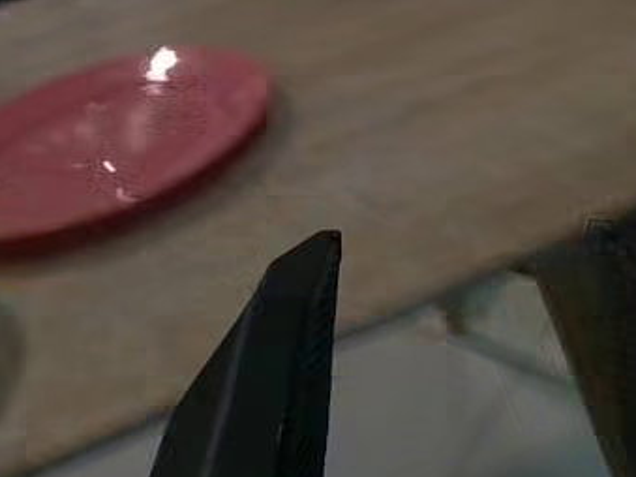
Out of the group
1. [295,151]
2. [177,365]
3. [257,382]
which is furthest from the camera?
[295,151]

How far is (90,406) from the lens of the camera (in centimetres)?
27.7

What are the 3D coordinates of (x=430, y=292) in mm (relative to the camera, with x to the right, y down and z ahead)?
(43, 19, 286)

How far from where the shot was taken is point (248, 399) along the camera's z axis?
0.075 meters

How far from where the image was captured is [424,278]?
29.2 cm

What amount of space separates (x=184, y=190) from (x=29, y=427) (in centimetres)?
14.1

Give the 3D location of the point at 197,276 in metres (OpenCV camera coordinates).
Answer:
(-0.049, 0.015, 0.324)

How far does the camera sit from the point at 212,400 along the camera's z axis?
3.05 inches

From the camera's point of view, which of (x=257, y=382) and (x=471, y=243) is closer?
(x=257, y=382)

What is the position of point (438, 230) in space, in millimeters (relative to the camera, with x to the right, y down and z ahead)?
(50, -4, 313)

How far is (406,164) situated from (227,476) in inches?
11.85

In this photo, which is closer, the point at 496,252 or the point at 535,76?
the point at 496,252

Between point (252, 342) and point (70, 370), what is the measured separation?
23.0 centimetres

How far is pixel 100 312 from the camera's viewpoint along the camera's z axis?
31.9 centimetres

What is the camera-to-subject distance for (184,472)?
72mm

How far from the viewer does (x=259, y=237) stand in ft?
1.107

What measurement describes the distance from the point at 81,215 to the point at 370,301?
0.155 meters

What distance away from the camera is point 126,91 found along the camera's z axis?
0.494 m

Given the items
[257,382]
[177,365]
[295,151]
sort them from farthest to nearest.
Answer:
[295,151] > [177,365] > [257,382]

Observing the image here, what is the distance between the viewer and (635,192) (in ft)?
0.994

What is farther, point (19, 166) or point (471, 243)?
point (19, 166)

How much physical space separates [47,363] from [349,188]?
145 millimetres

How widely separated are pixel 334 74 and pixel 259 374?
15.82 inches
